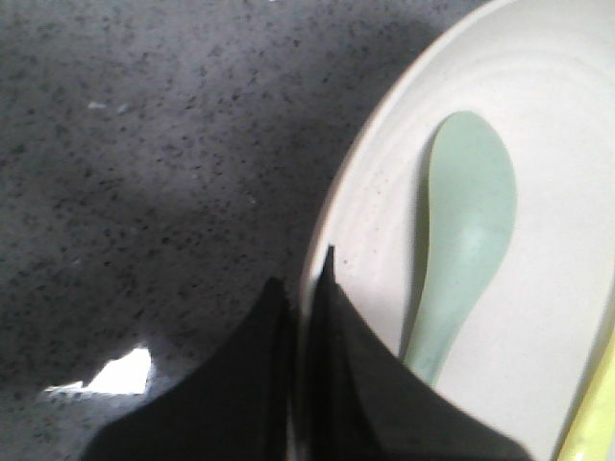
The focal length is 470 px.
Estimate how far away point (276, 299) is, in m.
0.110
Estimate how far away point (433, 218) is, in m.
0.177
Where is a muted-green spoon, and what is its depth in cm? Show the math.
Location: (473, 192)
Edges: (453, 341), (481, 118)
Size in pixels = sqrt((481 - 453)^2 + (341 - 118)^2) = 225 px
Real size ≈ 8.7 cm
Distance from the camera = focal length * real size / size in pixels = 470 * 8.7 / 225 = 18.2 cm
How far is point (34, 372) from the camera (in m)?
0.152
